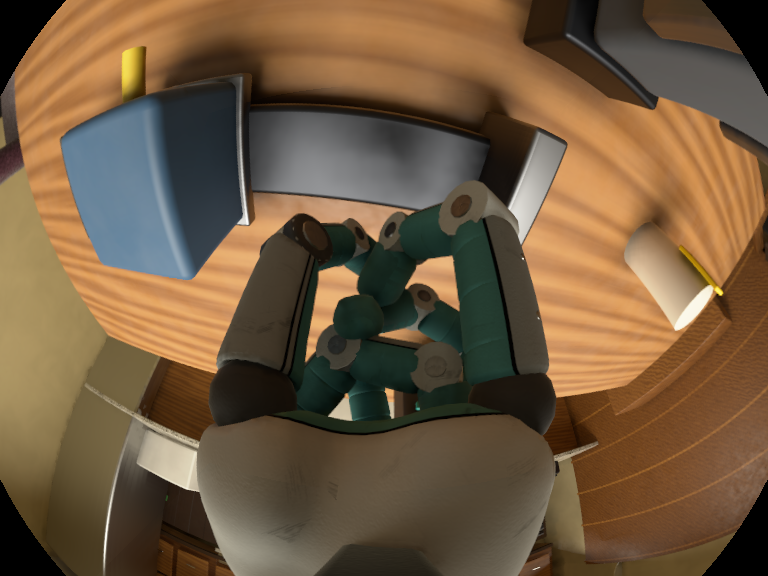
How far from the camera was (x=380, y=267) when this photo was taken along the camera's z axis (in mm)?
93

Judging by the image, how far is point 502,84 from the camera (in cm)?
13.7

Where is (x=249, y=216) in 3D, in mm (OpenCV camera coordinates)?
(-106, -57, 180)

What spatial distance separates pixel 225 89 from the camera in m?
0.10

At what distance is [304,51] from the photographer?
124mm

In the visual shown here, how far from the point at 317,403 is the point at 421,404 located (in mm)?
35

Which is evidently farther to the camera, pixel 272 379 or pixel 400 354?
pixel 400 354

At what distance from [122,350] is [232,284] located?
2694mm

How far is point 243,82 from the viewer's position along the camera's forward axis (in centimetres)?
11.0

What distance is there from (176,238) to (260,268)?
93 millimetres

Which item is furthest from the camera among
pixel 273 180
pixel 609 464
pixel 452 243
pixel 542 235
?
pixel 609 464

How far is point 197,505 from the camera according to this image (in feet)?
4.65

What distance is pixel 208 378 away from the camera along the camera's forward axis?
1809 millimetres

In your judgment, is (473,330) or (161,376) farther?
(161,376)

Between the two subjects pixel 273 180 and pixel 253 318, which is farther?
pixel 273 180

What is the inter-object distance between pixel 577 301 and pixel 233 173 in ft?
1.37

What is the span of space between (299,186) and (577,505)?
354.5cm

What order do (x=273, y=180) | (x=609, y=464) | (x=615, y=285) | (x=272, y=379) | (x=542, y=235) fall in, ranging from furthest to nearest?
1. (x=609, y=464)
2. (x=615, y=285)
3. (x=542, y=235)
4. (x=273, y=180)
5. (x=272, y=379)

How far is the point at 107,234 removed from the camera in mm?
94

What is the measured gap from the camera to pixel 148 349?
428 millimetres

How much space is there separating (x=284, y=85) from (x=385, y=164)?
10.3 centimetres

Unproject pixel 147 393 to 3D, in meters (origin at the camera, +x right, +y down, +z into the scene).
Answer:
(-2.007, 0.895, 1.406)

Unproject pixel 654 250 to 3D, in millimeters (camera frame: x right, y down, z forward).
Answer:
(314, -44, 179)
